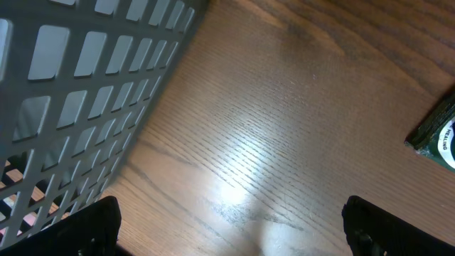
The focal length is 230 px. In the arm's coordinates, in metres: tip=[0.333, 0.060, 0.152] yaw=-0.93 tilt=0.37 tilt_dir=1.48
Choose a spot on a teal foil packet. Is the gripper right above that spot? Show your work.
Teal foil packet: at (430, 139)
Where the gripper would land: (271, 130)
Gap right in the image ~ 0.130 m
Gap up in the image ~ 0.008 m (measured in the arm's xy plane; from this camera angle, the point appears below the landing spot)
Image right, in the arm's axes = (cos(yaw), sin(yaw)) = (cos(-0.93), sin(-0.93)) = (0.598, -0.802)
Image up, in the arm's axes = (-sin(yaw), cos(yaw)) = (0.802, 0.598)
Move = gap right * image right + gap up * image up = 0.130 * (0.598, -0.802) + 0.008 * (0.802, 0.598) = (0.084, -0.099) m
Goal = tip + move = (0.333, 0.060) + (0.084, -0.099) = (0.417, -0.039) m
Length of the move = sqrt(0.084**2 + (-0.099)**2) = 0.130 m
Lined up (within 0.02 m)? 0.130 >= 0.02, so no
